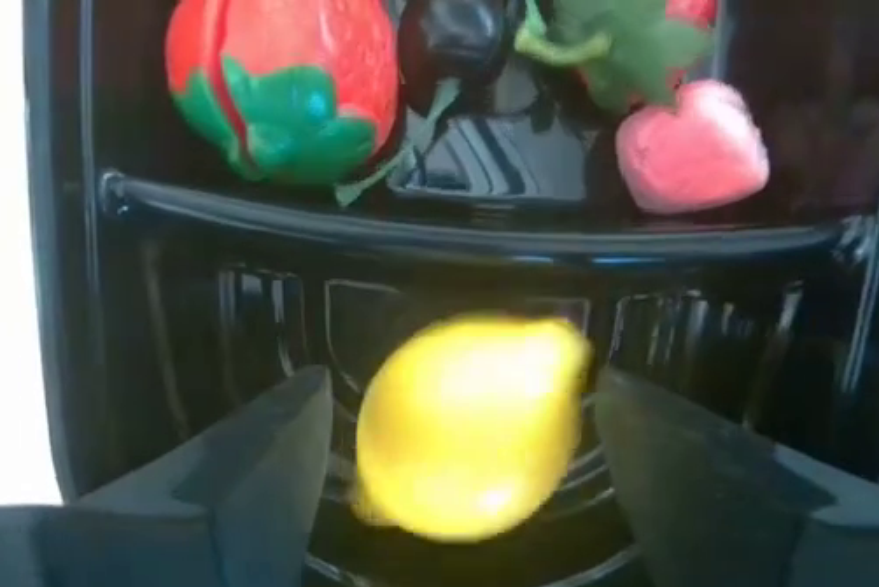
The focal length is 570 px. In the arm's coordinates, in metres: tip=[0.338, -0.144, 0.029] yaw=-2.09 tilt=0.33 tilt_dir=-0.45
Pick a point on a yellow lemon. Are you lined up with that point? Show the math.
Yellow lemon: at (470, 445)
Spot straight below the gripper: (469, 412)
Gap right in the image ~ 0.000 m
Gap up in the image ~ -0.006 m
Image right, in the arm's axes = (cos(yaw), sin(yaw)) = (cos(-2.09), sin(-2.09)) = (-0.496, -0.868)
Image up, in the arm's axes = (-sin(yaw), cos(yaw)) = (0.868, -0.496)
Move = gap right * image right + gap up * image up = 0.000 * (-0.496, -0.868) + (-0.006) * (0.868, -0.496) = (-0.005, 0.003) m
New position = tip + move = (0.338, -0.144) + (-0.005, 0.003) = (0.333, -0.141) m
Length of the move = sqrt((-0.005)**2 + 0.003**2) = 0.006 m
Lined up (within 0.02 m)? 0.006 < 0.02, so yes
